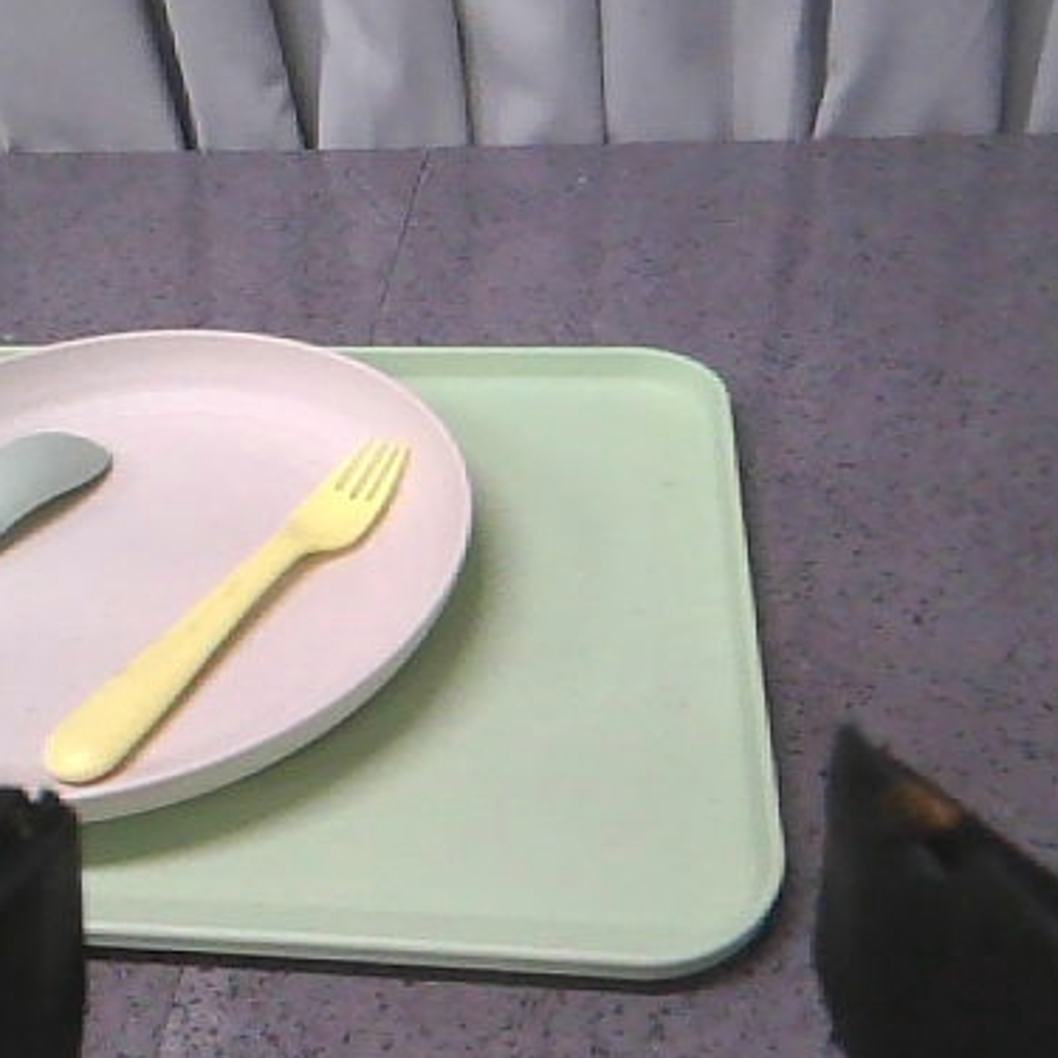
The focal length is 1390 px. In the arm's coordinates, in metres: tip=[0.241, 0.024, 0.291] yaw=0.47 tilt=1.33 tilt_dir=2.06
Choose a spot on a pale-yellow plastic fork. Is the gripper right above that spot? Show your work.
Pale-yellow plastic fork: at (227, 619)
Spot straight below the gripper: below the picture
Error right in the picture ~ -0.075 m
Error up in the picture ~ 0.236 m
Picture right, in the arm's axes = (cos(yaw), sin(yaw)) = (cos(0.47), sin(0.47)) = (0.892, 0.453)
Picture up, in the arm's axes = (-sin(yaw), cos(yaw)) = (-0.453, 0.892)
Move = error right * picture right + error up * picture up = -0.075 * (0.892, 0.453) + 0.236 * (-0.453, 0.892) = (-0.174, 0.177) m
New position = tip + move = (0.241, 0.024) + (-0.174, 0.177) = (0.067, 0.201) m
Distance to move = sqrt((-0.174)**2 + 0.177**2) = 0.248 m
Lined up (within 0.02 m)? 0.248 >= 0.02, so no
